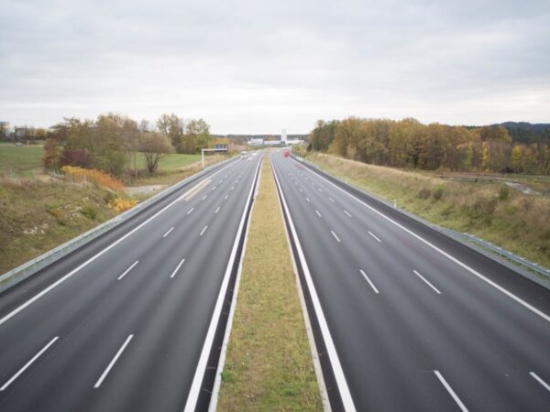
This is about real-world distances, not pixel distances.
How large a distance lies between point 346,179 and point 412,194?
19.9 meters

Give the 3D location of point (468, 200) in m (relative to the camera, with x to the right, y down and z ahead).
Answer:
(14.95, -0.46, 29.81)

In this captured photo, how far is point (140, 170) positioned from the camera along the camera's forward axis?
75.8 metres

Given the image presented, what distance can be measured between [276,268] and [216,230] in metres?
10.1

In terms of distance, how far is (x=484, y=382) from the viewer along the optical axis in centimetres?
997

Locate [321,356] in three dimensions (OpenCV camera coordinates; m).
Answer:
(1.37, 4.50, 11.38)

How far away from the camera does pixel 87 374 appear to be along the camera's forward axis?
1034cm

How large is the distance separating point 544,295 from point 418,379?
350 inches

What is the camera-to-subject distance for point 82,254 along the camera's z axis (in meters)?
22.2

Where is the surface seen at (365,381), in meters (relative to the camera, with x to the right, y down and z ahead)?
(2.37, 4.63, 10.07)

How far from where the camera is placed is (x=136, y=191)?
1917 inches

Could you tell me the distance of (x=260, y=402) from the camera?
9220mm

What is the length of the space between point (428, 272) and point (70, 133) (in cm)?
6130

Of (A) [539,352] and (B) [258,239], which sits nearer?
(A) [539,352]

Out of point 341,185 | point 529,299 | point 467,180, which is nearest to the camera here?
point 529,299

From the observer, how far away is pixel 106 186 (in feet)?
134

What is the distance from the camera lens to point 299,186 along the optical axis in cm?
5257

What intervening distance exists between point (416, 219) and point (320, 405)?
77.0ft

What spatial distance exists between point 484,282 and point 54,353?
1694 cm

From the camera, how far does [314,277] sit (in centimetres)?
1794

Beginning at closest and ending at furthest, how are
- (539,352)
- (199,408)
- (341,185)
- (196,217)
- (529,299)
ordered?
(199,408), (539,352), (529,299), (196,217), (341,185)

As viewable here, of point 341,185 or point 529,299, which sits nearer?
point 529,299

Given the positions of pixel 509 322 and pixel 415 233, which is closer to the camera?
pixel 509 322
